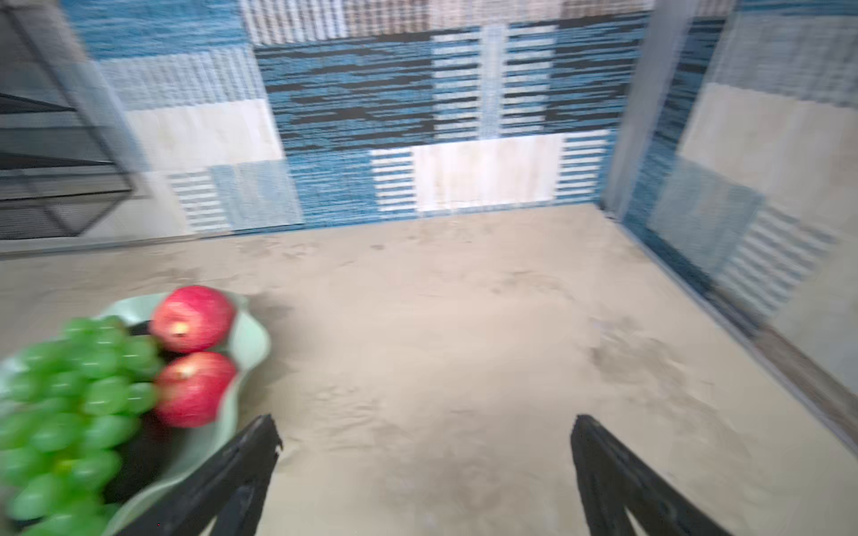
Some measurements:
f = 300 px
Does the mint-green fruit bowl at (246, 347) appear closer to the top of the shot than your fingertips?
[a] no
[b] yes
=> [b]
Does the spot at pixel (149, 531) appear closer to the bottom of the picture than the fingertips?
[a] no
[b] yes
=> [b]
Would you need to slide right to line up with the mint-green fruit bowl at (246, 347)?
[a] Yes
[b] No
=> [b]
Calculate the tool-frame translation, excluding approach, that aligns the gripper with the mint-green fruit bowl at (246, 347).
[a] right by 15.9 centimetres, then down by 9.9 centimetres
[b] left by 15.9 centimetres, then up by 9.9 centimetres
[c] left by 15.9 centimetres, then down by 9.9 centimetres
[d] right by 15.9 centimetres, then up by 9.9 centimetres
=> [c]
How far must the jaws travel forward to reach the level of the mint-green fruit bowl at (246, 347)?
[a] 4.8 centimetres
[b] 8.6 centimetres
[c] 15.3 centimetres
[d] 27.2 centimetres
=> [c]
